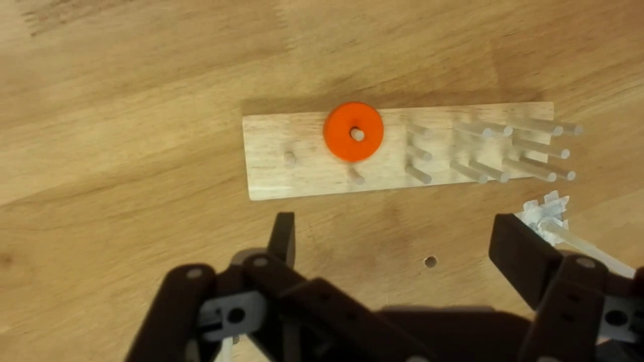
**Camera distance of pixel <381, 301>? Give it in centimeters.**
About 28.9 cm from the camera.

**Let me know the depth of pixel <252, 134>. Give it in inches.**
8.9 in, roughly.

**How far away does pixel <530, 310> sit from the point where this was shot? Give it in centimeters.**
32.0 cm from the camera.

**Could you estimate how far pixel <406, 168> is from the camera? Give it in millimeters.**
Its depth is about 250 mm.

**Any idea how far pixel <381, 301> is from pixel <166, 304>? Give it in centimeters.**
About 22.1 cm, straight-line.

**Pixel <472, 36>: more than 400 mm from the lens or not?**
no

